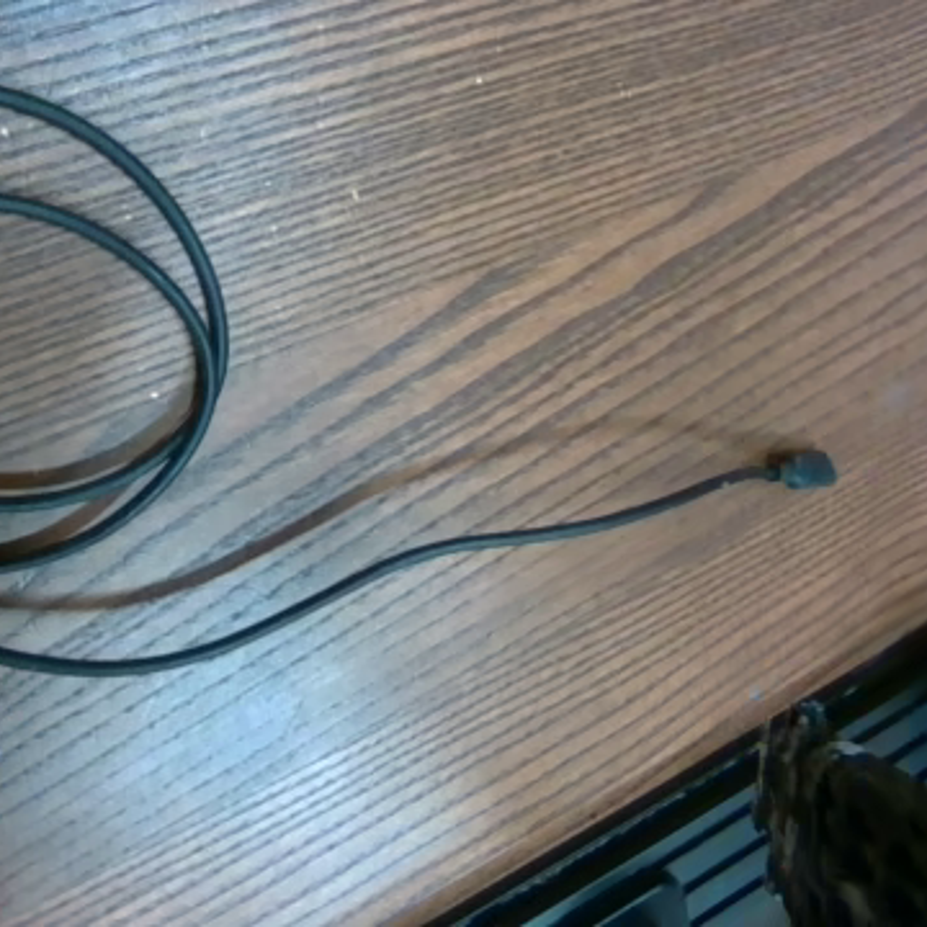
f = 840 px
Operator: what depth is the small plug near (804, 467) at
Answer in centimeters.
Robot: The small plug near (804, 467) lies at roughly 27.9 centimeters from the camera.
Operator: How far to the left or right of where the gripper is pointing is the small plug near (804, 467)? Answer in centimeters.
Robot: Laterally, the small plug near (804, 467) lies away from the gripper tips by 14.4 centimeters to the right.
